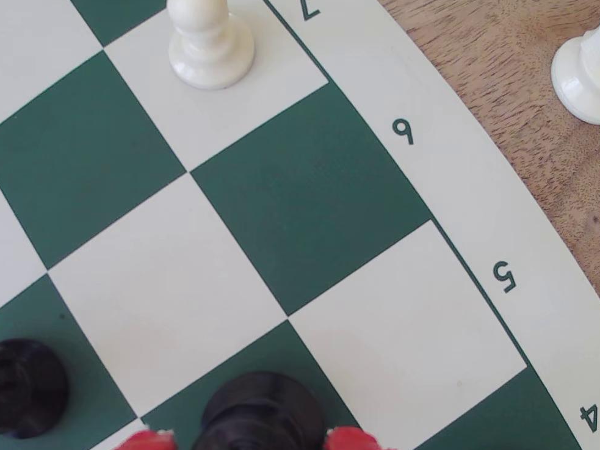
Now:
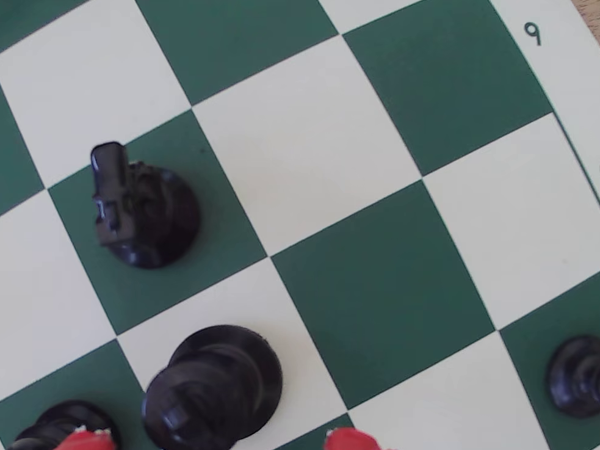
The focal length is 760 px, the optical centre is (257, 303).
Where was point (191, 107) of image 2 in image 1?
[47, 271]
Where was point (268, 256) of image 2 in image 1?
[138, 417]
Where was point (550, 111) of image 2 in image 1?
[429, 218]
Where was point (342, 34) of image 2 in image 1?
[189, 171]
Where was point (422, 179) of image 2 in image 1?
[288, 319]
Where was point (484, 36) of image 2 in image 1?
[348, 144]
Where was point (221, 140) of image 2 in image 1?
[79, 304]
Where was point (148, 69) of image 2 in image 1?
[4, 234]
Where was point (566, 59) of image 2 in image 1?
[445, 153]
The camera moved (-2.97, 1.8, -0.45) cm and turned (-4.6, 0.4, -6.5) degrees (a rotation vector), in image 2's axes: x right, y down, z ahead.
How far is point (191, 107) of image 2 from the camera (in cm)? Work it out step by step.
Match in image 1: (47, 271)
Lens distortion: too large to triangulate
Estimated depth ≈ 15.9 cm
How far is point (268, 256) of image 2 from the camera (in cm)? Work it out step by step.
Match in image 1: (138, 417)
Lens distortion: small
Without the rotation = (138, 417) rotated by (4.6, -0.4, 6.5) degrees = (125, 341)
Shift in x = 125 - 268 = -143 px
Pixels from centre = 125 - 257 = -132 px
Depth = (focal length * move right - pixels from centre * move ahead) / shift = (760 * (-2.97) - (-132) * (-0.45)) / (-143) = (-2257.2 - 59.4) / (-143) = -2316.6 / (-143) = 16.2 cm
